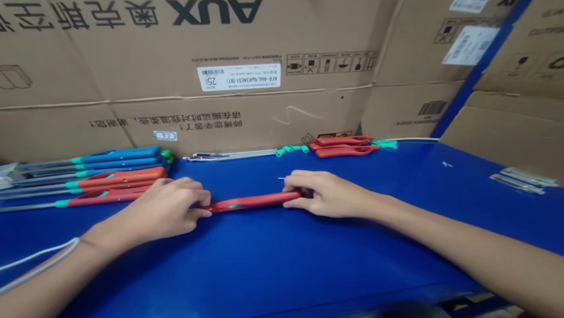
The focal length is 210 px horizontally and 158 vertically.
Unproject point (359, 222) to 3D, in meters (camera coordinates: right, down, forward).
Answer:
(0.109, 0.121, 0.301)

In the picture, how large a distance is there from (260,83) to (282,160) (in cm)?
21.1

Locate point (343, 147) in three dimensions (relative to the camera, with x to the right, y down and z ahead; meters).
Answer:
(0.137, -0.031, 0.496)

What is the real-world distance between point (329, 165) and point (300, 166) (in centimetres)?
6.7

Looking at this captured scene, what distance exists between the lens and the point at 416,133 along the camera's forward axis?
1.981 ft

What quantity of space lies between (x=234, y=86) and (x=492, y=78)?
0.50 m

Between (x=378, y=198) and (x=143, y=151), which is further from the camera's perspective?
(x=143, y=151)

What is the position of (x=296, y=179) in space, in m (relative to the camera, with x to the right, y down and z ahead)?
(0.018, 0.037, 0.276)

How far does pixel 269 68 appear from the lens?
38.1cm

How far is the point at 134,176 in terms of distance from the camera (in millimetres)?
336

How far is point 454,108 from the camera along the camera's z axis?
1.827 feet

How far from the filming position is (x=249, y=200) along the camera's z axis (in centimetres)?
28.4

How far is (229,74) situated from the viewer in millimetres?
371

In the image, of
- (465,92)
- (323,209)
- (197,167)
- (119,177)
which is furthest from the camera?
(465,92)

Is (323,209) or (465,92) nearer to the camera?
(323,209)

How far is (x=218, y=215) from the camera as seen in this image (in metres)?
0.28

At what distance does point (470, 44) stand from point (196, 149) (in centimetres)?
60.1

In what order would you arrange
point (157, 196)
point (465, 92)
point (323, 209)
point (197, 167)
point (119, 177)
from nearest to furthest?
point (157, 196)
point (323, 209)
point (119, 177)
point (197, 167)
point (465, 92)

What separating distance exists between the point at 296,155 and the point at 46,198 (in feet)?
1.60

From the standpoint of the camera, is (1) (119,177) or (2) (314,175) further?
(1) (119,177)

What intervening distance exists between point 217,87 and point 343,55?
0.766 ft

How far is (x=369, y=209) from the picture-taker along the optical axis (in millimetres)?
247

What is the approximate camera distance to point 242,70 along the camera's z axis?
37.1 centimetres
